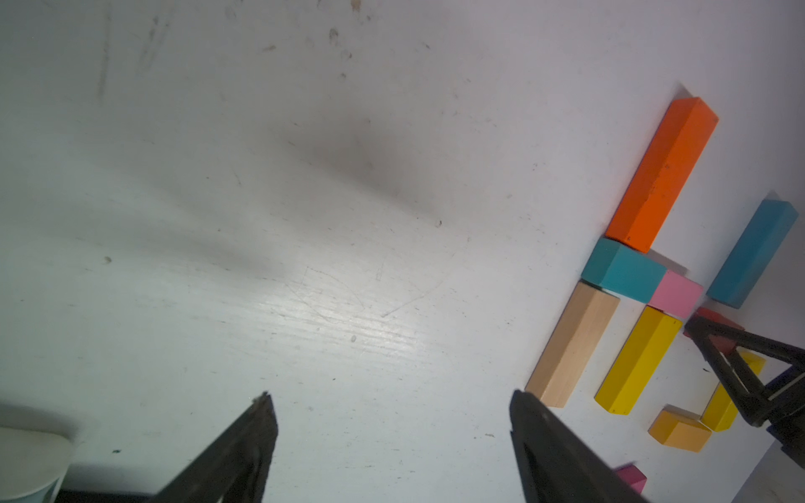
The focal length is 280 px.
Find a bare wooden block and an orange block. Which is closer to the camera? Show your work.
Bare wooden block: pixel (591, 306), depth ≈ 18.9 cm
Orange block: pixel (689, 123), depth ≈ 16.7 cm
Comparison: 16.7 < 18.9
Closer to the camera: orange block
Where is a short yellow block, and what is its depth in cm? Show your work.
Pixel: (652, 334)
Edge pixels: (607, 410), (665, 314)
Apparent size = √((665 − 607)² + (410 − 314)²) = 112 px
Real size ≈ 8.8 cm
Distance = focal length × real size ÷ apparent size = 280 × 8.8 ÷ 112 = 22.0 cm
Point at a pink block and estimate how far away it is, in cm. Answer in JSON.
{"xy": [677, 294], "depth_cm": 21.6}
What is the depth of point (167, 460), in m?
0.14
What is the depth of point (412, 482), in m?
0.20
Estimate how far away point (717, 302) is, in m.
0.26
